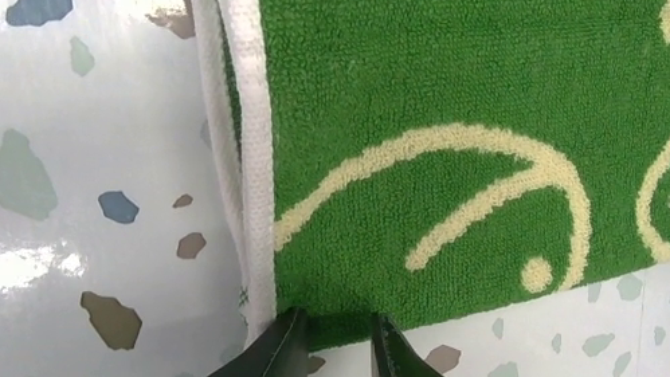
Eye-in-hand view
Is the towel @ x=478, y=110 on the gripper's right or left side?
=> right
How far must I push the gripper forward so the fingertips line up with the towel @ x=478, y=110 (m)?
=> 0.045m
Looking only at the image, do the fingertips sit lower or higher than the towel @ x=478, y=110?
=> lower
